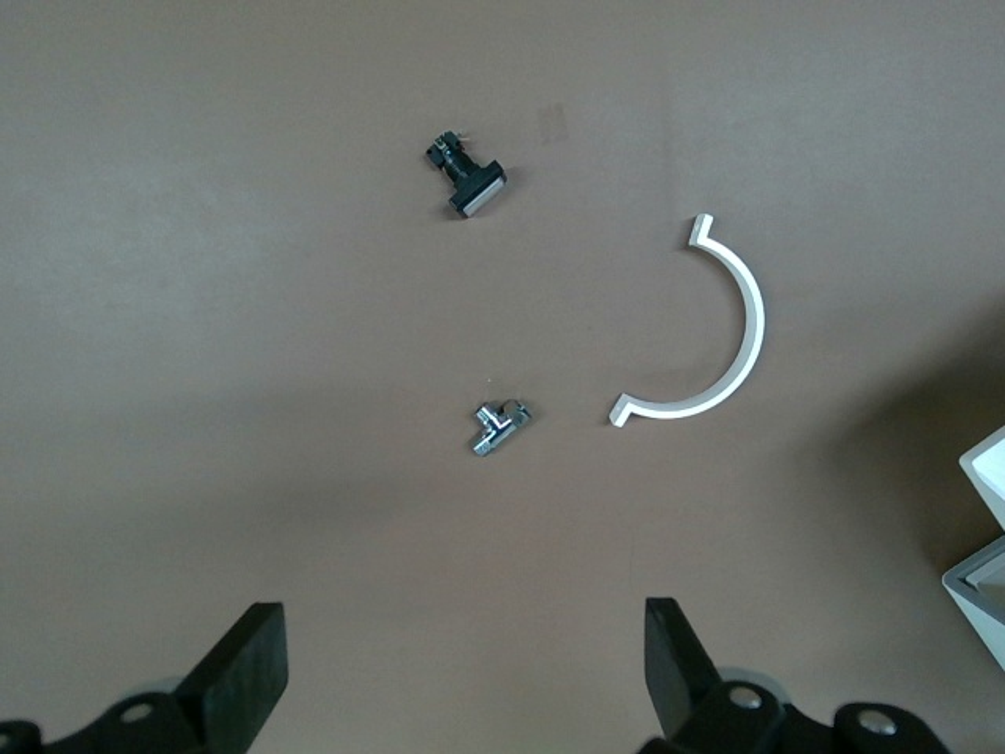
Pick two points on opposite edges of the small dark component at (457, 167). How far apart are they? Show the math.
Real span ≈ 6.5 cm
Opposite edges: (433, 142), (488, 198)
Apparent span = √((488 − 433)² + (198 − 142)²) = 78 px
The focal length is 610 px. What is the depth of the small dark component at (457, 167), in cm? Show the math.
Distance from the camera = focal length × real span ÷ apparent span = 610 × 6.5 ÷ 78 = 50.8 cm
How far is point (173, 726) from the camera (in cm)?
10.0
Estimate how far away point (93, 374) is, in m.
0.541
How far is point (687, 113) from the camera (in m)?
0.502
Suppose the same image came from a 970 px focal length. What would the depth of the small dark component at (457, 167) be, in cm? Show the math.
Distance from the camera = focal length × real span ÷ apparent span = 970 × 6.5 ÷ 78 = 80.8 cm
